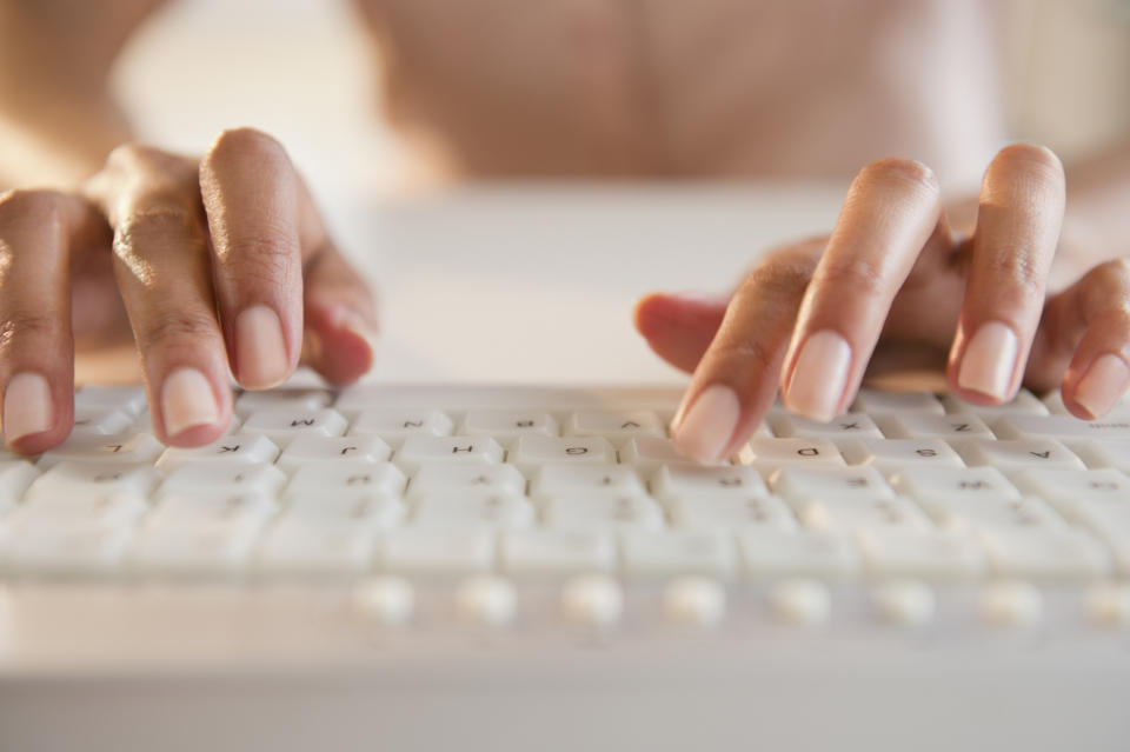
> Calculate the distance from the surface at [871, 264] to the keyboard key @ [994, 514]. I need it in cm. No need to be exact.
5 cm
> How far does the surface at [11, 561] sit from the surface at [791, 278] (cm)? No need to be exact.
13 cm
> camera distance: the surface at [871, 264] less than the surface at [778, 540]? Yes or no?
no
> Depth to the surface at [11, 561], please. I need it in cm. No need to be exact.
16 cm
